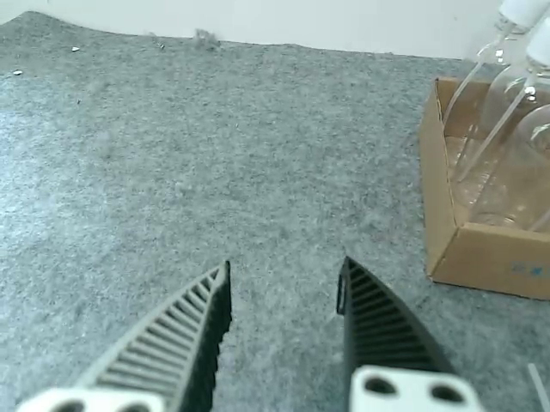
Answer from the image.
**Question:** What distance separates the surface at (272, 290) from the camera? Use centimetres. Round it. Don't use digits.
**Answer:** Twenty-five centimetres.

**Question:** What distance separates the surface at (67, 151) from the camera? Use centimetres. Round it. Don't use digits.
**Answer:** Thirty-six centimetres.

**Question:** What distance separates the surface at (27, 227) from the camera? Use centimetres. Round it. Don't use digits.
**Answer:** Thirty centimetres.

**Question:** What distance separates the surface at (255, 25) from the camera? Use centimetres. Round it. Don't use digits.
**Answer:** Forty-nine centimetres.

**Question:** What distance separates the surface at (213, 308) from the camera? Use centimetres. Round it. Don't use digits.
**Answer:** Ten centimetres.

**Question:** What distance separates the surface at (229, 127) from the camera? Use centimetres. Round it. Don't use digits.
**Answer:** Thirty-eight centimetres.

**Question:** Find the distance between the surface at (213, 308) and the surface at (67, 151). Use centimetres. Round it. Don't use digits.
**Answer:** Thirty-two centimetres.

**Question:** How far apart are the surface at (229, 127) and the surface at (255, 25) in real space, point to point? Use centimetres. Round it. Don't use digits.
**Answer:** Nineteen centimetres.

